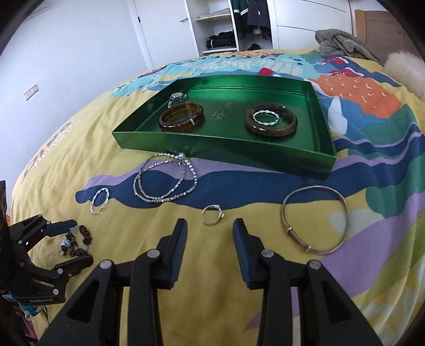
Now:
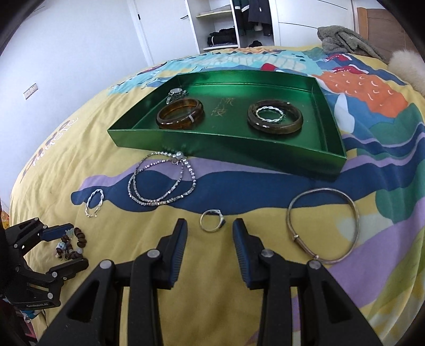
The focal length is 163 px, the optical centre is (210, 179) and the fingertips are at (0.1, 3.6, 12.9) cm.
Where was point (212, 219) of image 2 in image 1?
[212, 213]
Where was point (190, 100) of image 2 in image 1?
[190, 104]
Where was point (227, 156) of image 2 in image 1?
[226, 157]
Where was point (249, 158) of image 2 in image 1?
[246, 159]
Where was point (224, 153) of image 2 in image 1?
[224, 154]
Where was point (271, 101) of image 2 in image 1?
[268, 105]
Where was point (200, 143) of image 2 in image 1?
[201, 144]
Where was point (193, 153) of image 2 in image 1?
[194, 155]
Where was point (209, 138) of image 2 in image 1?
[210, 140]
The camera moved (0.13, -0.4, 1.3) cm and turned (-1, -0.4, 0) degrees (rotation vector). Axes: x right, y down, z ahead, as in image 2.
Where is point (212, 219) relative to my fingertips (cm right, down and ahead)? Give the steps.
In image 1: (212, 213)
Lens distortion: small
Corrected for the turn = (212, 213) rotated by (1, 0.4, 0) degrees = (213, 210)
Shift in y = 210 - 219 = -9 px, too small to triangulate
Estimated depth: about 13.0 cm
Right of the camera = (x - centre x) * depth / focal length = (212 - 210) * 13.0 / 163 = 0.2 cm
Down from the camera = (y - centre y) * depth / focal length = (219 - 179) * 13.0 / 163 = 3.2 cm
From the fingertips = (right, down, depth) - fingertips = (0.2, 3.2, 13.0) - (0.1, 3.6, 12.9) = (0.1, -0.4, 0.1) cm
Between the fingers? yes
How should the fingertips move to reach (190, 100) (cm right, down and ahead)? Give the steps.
In image 1: (190, 104)
Lens distortion: small
Corrected for the turn = (190, 104) rotated by (1, 0.4, 0) degrees = (191, 101)
Shift in x = 191 - 190 = 1 px, too small to triangulate
Estimated depth: about 24.3 cm
Right of the camera: about -3.3 cm
Down from the camera: about -12.8 cm
From the fingertips = (right, down, depth) - fingertips = (-3.3, -12.8, 24.3) - (0.1, 3.6, 12.9) = (-3.4, -16.4, 11.4) cm
Between the fingers? no
